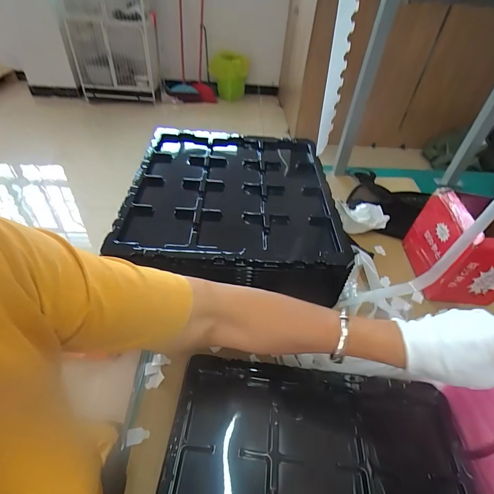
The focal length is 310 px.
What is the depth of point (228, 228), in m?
0.500
